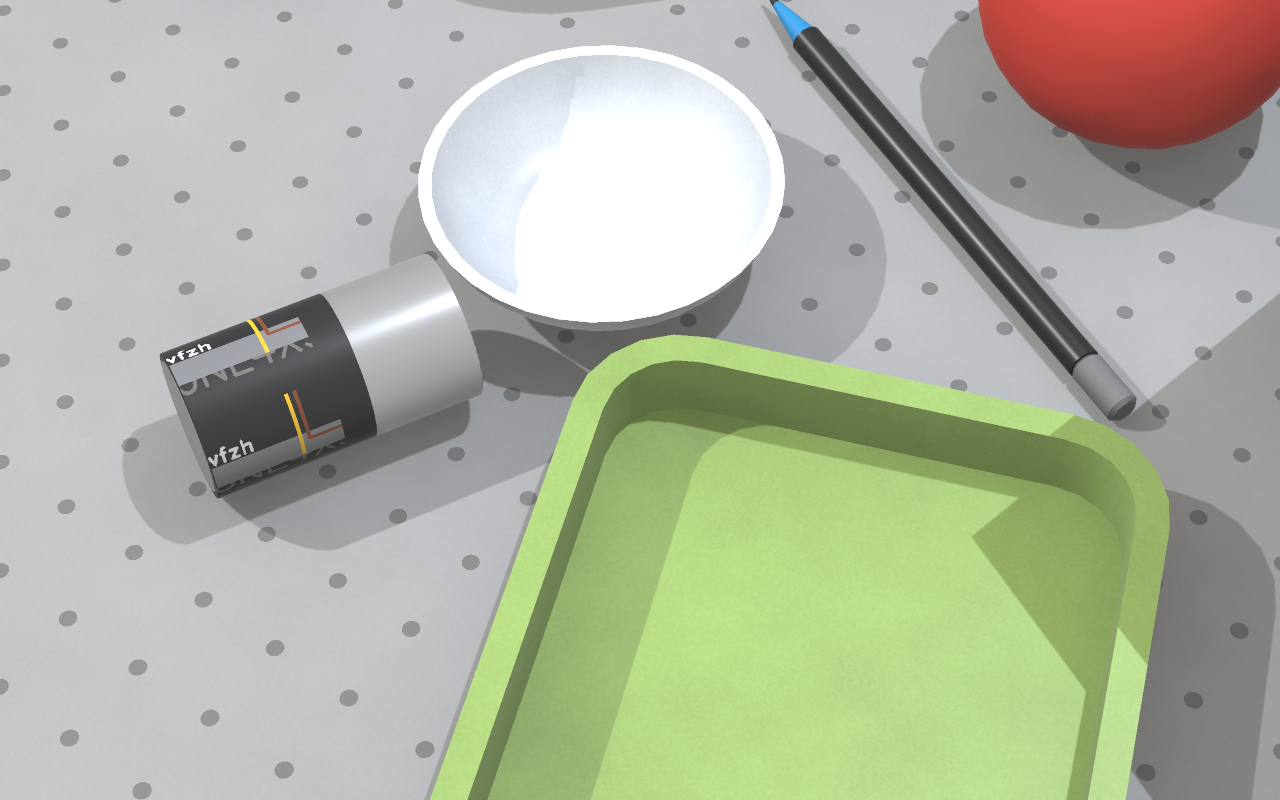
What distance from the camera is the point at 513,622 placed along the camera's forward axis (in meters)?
0.449

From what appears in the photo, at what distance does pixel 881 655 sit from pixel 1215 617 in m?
0.071

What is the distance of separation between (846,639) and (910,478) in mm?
42

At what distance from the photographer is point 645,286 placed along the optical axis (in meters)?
0.519

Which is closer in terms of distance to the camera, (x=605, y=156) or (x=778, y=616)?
(x=778, y=616)

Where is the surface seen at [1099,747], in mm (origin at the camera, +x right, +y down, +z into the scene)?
(87, 66, 431)

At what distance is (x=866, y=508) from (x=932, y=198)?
8.6 centimetres

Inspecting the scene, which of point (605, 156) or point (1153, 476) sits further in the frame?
point (605, 156)

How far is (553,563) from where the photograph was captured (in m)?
0.461

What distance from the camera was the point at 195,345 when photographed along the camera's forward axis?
0.477 m

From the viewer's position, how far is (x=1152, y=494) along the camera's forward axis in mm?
465

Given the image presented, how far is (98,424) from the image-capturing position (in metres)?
0.503

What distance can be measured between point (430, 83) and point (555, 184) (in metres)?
0.049

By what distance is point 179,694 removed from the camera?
463mm

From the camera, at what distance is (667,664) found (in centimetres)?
46.3

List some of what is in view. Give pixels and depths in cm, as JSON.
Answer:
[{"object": "pen", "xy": [960, 219], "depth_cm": 52.5}]

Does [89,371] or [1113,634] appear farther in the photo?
[89,371]

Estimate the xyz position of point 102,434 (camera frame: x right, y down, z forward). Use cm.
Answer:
(-11.8, 0.8, 50.1)
